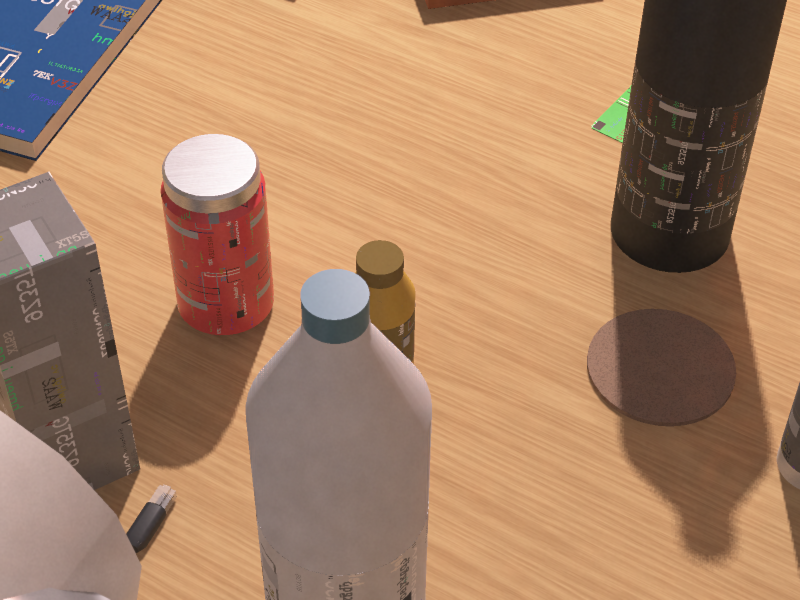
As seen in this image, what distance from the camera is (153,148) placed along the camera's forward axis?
1.191 meters

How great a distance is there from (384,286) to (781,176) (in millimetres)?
377

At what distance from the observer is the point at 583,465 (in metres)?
0.991

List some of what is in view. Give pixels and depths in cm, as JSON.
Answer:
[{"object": "box", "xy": [60, 335], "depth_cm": 86.5}, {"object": "coaster", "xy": [661, 367], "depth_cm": 104.2}]

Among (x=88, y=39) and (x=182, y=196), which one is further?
(x=88, y=39)

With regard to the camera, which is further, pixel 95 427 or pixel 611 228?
pixel 611 228

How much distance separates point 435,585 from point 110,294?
1.072 feet

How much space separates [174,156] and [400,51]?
338 millimetres

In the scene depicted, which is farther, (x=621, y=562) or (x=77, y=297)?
(x=621, y=562)

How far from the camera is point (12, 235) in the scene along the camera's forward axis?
83.5cm

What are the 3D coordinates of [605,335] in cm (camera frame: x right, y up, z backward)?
(14.1, -2.4, -106.0)

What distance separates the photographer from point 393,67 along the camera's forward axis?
1.258m

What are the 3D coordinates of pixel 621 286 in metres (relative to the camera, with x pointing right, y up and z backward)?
(0.158, 0.010, -1.097)

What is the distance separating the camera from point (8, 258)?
2.701 ft

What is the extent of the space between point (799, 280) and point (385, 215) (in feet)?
0.994

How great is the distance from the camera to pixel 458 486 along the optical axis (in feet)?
3.214

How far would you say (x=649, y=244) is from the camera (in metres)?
1.093

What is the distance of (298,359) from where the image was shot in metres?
0.686
